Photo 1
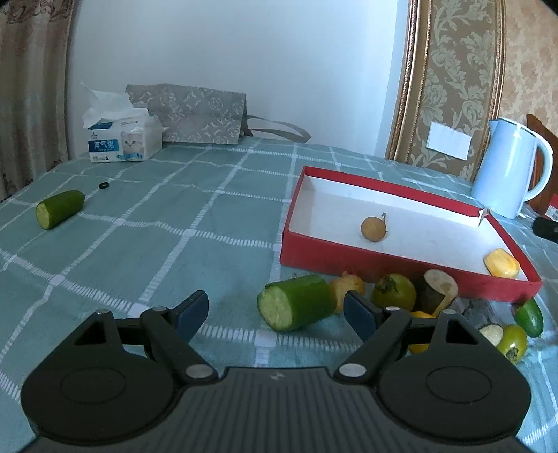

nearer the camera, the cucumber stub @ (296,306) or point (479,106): The cucumber stub @ (296,306).
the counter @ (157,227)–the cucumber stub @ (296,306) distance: 17.7 cm.
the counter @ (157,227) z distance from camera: 25.1 cm.
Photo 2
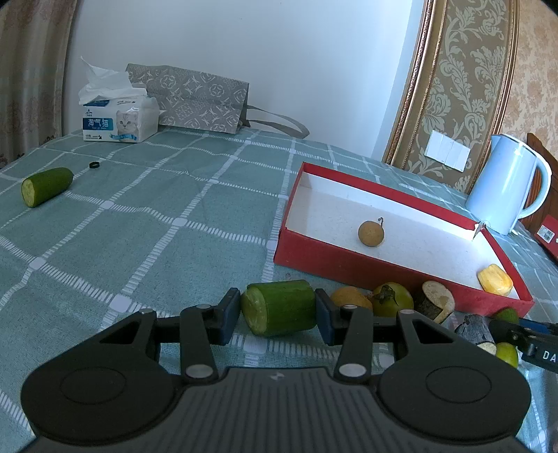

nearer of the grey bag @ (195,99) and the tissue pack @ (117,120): The tissue pack.
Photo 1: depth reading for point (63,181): 32.3 cm.
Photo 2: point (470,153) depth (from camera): 68.2 cm.
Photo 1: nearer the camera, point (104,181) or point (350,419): Point (350,419).
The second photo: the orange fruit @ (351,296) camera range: 16.5 cm.
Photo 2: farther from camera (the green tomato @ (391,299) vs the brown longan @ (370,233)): The brown longan.
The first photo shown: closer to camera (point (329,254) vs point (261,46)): Point (329,254).
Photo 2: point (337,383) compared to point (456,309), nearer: Point (337,383).
